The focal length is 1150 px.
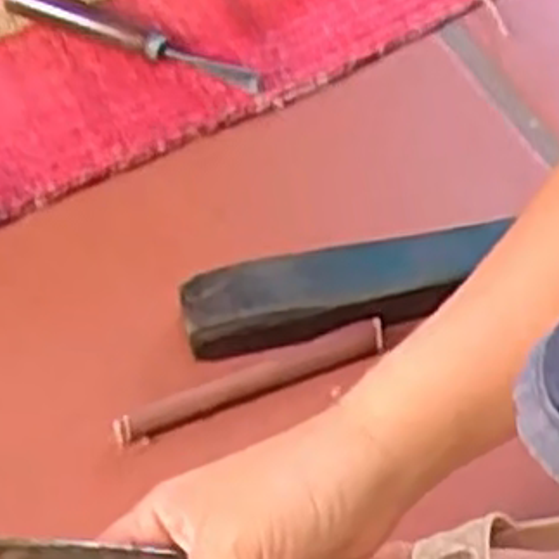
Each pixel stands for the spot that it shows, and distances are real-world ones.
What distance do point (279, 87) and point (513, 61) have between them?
5.74 inches

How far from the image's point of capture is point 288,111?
2.295 feet

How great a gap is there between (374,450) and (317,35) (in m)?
0.397

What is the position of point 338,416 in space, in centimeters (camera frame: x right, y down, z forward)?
(2.0, 4.7, 39.5)

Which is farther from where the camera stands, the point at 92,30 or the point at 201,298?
the point at 92,30

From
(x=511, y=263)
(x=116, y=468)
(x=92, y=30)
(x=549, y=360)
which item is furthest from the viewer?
(x=92, y=30)

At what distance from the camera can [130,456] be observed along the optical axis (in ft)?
1.884

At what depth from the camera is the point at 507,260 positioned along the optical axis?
1.330 ft

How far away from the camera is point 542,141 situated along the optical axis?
27.60 inches

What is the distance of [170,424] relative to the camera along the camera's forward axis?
0.581m

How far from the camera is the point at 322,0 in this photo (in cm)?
74.3

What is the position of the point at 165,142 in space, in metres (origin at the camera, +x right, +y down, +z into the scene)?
(-0.066, -0.079, 0.679)

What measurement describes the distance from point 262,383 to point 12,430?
12.8 centimetres

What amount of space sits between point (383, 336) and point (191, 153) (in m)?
0.165

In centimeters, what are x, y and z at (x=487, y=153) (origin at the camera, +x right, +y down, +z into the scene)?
(12.5, -7.6, 69.7)

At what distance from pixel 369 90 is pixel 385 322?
17.3 cm

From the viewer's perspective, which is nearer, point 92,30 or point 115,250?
point 115,250

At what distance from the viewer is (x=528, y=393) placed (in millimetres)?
301

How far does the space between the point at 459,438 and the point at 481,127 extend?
1.132 ft

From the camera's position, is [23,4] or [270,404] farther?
[23,4]

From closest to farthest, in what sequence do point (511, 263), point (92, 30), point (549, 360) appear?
point (549, 360)
point (511, 263)
point (92, 30)

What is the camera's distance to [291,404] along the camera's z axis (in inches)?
23.33

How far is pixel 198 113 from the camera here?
685 mm
